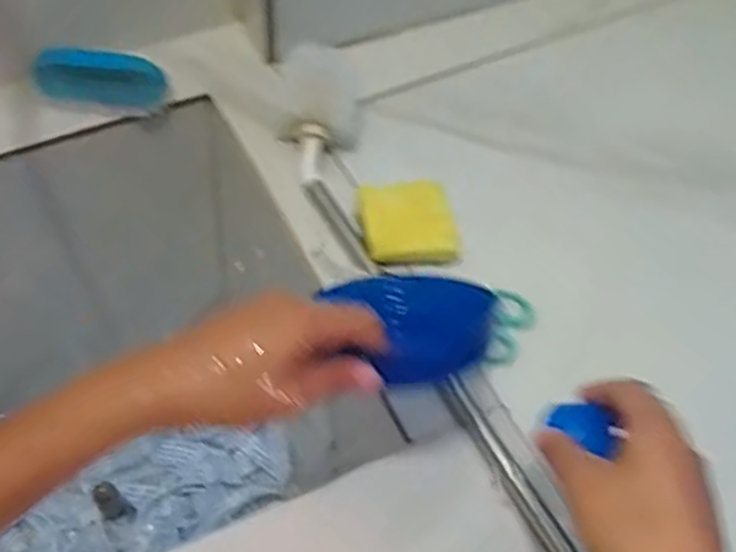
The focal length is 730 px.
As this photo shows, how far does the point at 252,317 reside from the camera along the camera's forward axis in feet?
1.182

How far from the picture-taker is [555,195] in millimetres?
733

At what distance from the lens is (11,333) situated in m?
0.786

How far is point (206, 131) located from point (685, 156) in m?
0.462

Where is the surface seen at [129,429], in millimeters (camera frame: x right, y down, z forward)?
(-115, 74, 336)

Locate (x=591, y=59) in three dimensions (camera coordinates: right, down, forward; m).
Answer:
(0.217, -0.208, 0.785)

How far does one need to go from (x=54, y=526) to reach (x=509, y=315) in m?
0.602

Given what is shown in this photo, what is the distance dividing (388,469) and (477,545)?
0.260ft

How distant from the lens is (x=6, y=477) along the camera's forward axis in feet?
1.034

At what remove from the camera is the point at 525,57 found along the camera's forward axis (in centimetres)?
78.2

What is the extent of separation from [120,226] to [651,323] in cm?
53.6

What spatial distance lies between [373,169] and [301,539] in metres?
0.350

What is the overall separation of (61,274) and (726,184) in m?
0.665

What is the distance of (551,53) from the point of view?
0.784 meters

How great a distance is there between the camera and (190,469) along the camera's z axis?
87.9cm

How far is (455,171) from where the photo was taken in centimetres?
72.6

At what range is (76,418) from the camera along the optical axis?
32.3cm

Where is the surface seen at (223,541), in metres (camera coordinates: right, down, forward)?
(-0.098, 0.180, 0.471)
